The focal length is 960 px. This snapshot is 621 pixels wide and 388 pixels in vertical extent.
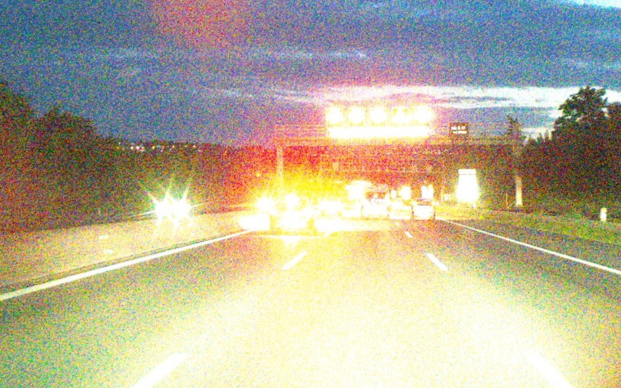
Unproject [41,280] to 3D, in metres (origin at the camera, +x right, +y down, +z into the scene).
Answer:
(-4.64, 1.44, 17.19)

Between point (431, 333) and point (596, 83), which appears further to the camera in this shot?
point (596, 83)

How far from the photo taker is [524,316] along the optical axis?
12626 millimetres

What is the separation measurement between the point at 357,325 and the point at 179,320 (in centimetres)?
219

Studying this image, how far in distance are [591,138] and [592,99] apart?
46.4 feet

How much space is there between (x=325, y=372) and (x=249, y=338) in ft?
6.81

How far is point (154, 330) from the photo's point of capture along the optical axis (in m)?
11.0

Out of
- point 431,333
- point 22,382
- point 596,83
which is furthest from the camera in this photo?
point 596,83

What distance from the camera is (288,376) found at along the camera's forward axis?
8313 mm

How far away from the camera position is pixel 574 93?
71.5 meters

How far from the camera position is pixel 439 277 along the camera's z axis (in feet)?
60.6

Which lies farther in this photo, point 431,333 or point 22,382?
point 431,333

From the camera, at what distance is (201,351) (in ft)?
31.3

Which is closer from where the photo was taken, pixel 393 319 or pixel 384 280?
pixel 393 319

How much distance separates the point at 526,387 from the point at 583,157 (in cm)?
5533

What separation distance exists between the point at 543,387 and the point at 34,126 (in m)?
78.8

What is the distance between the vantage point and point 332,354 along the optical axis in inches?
372

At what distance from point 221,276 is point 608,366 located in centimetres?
1068

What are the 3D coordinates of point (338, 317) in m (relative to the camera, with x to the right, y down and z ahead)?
(0.36, 1.52, 12.42)

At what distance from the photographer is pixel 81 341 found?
33.7 ft

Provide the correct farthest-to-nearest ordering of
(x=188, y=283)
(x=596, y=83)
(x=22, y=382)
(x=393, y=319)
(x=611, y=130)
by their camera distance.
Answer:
1. (x=596, y=83)
2. (x=611, y=130)
3. (x=188, y=283)
4. (x=393, y=319)
5. (x=22, y=382)

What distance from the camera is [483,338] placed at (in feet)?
34.4

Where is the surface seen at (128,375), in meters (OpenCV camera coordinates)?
(-1.54, 1.47, 8.32)
